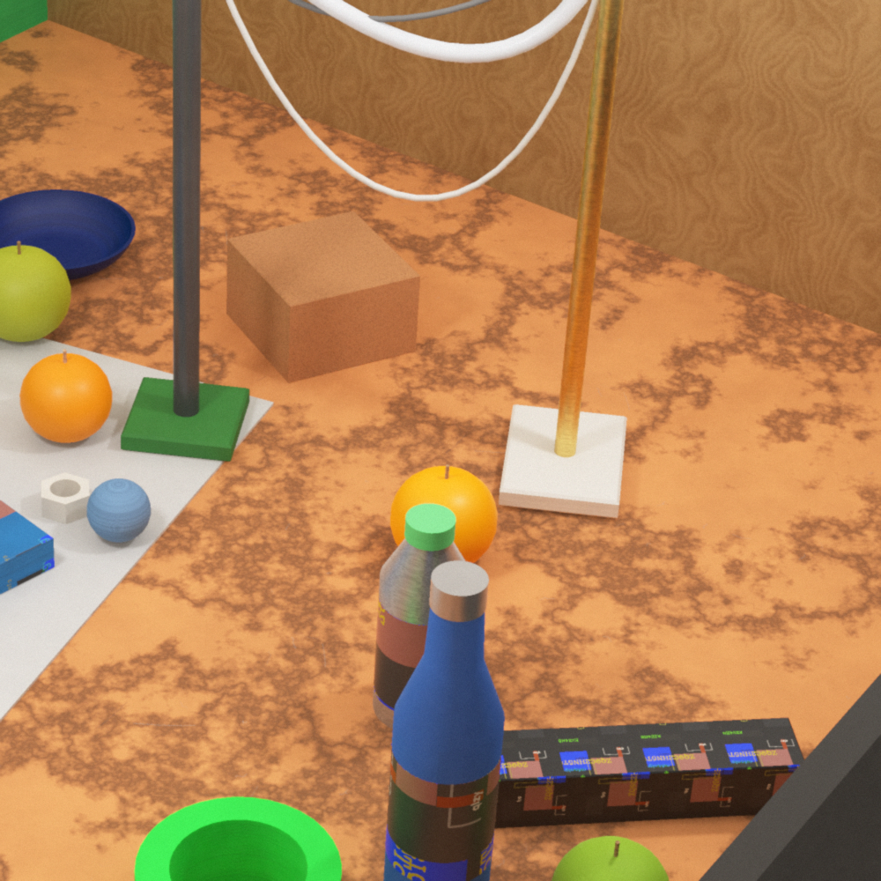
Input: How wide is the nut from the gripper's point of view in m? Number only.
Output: 0.03
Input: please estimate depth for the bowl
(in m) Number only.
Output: 2.04
